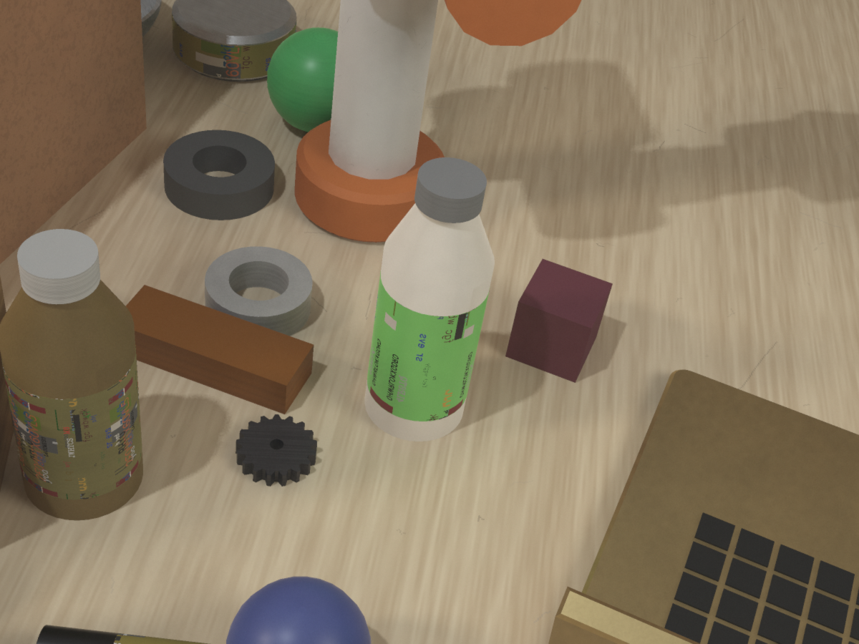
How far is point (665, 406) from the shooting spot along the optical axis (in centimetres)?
60.6

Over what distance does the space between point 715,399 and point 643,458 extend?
6.4cm

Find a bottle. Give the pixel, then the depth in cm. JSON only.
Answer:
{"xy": [71, 381], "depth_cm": 46.4}

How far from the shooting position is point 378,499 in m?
0.553

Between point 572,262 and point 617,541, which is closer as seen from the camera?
point 617,541

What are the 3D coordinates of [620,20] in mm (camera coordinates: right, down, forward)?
(153, -241, 937)

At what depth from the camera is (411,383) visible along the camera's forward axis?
0.555 m

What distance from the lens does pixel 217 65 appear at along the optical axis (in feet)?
2.585

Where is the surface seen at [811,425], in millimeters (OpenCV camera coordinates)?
(199, 54, 609)

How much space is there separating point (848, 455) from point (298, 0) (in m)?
0.535

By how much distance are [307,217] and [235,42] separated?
0.158 m

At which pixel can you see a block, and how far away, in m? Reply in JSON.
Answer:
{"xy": [557, 320], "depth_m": 0.605}

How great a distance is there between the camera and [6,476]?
53.6 cm

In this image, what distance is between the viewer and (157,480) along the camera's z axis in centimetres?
54.5

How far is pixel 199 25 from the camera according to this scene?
78.2 cm

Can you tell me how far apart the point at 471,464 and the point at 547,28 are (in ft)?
0.700

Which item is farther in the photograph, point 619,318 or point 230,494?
point 619,318

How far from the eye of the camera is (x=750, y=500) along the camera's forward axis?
1.856 ft

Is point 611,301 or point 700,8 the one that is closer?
point 611,301
